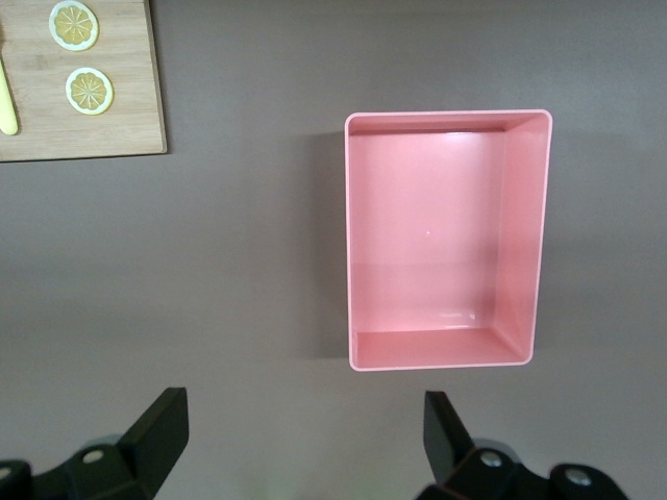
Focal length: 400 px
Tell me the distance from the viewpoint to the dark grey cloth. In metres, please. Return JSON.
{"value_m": null}
between point (426, 403) and point (167, 92) which is further from camera
Return JSON.
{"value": "point (167, 92)"}
Find the board and give the pixel. Return JSON.
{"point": [104, 135]}
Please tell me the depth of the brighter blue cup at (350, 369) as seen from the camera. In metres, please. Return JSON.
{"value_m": null}
Where in the image do you see the bin, and how far from the camera (in metres)? Return JSON.
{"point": [526, 229], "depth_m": 0.522}
Estimate the camera's range to point (431, 290). In metres, please. Return JSON.
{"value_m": 0.608}
